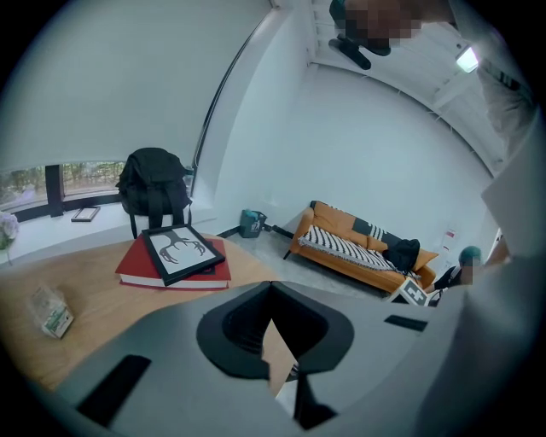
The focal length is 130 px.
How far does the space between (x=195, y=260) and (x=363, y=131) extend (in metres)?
2.058

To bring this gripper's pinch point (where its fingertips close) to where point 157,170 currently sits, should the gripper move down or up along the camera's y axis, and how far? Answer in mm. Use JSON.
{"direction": "up", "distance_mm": 302}

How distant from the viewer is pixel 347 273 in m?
1.031

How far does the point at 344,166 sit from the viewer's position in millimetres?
1399

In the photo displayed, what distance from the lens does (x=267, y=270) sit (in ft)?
1.286

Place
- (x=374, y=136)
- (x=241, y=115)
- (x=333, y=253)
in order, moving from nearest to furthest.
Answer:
(x=241, y=115), (x=333, y=253), (x=374, y=136)

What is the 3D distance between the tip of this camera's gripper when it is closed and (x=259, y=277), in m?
0.270

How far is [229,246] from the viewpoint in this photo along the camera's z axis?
1.459 ft

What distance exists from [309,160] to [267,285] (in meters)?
1.729

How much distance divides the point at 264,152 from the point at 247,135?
0.389 m

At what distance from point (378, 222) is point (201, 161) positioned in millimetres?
2067

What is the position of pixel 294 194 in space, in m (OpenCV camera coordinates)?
(0.343, -0.343, 1.680)

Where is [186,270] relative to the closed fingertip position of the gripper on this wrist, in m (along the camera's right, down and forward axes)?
(-0.179, 0.051, 0.120)

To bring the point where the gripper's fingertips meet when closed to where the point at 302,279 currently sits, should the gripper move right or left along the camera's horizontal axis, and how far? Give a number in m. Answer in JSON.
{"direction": "right", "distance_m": 0.290}

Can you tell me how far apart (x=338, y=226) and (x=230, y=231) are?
1.197 metres

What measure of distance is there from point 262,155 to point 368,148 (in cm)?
132.6

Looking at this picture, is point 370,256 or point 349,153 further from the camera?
point 349,153

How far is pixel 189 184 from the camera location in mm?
796

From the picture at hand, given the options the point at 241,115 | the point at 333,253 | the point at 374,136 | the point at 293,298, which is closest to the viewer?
the point at 293,298

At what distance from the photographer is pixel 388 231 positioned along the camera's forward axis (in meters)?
1.346

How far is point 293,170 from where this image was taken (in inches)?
63.79

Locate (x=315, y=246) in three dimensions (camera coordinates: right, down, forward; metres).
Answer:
(0.404, 0.232, 1.074)

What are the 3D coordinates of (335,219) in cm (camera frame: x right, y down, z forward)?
(76.6, 0.0, 137.8)

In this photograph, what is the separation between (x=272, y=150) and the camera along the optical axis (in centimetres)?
142.4

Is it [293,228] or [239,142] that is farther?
[293,228]

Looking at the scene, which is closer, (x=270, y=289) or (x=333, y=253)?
(x=270, y=289)

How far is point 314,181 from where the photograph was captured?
1.566 meters
